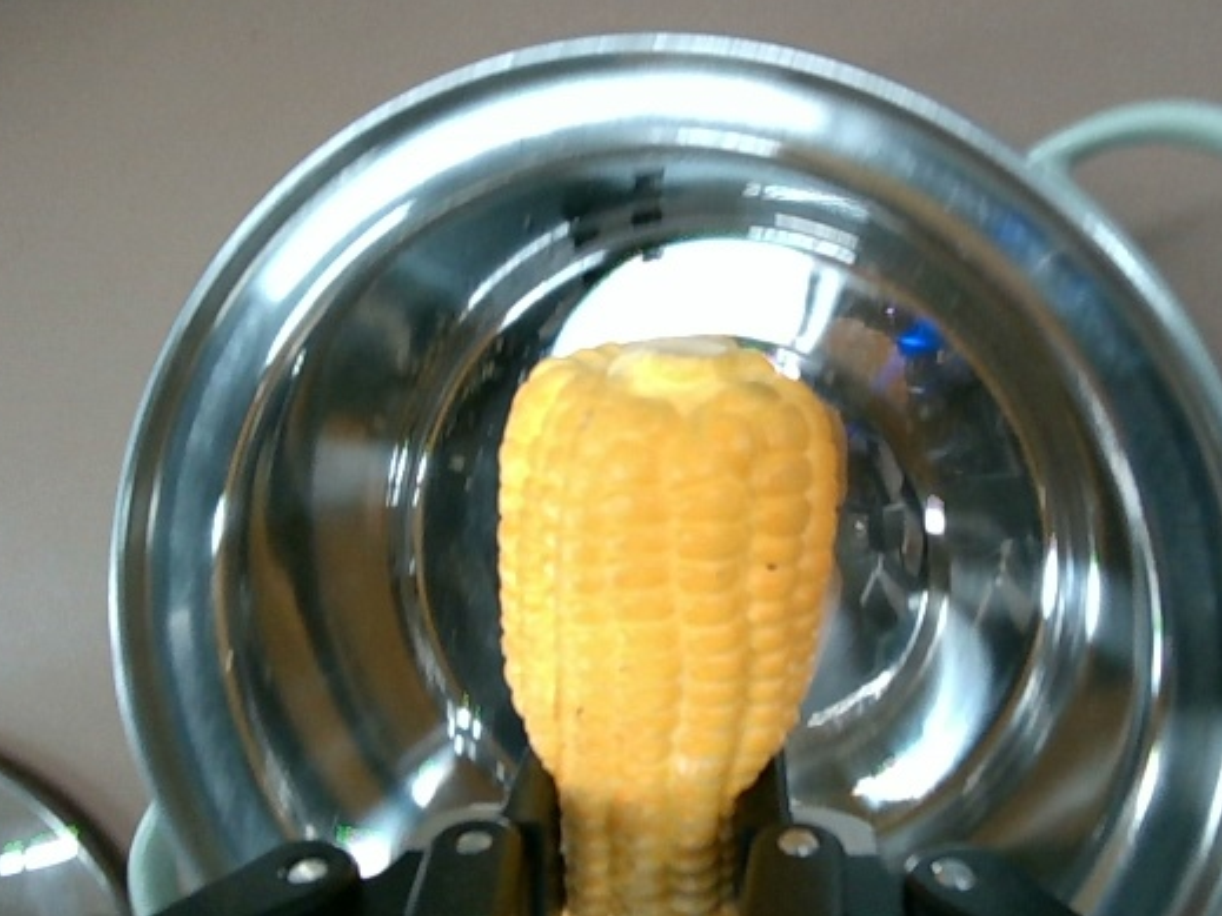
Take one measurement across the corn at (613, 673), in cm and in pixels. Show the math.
Actual size ≈ 4.5 cm
Opposite edges: (505, 673), (813, 673)
Size in pixels = 813 - 505 = 308 px
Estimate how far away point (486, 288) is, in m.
0.24
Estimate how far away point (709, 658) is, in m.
0.12
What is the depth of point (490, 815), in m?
0.12
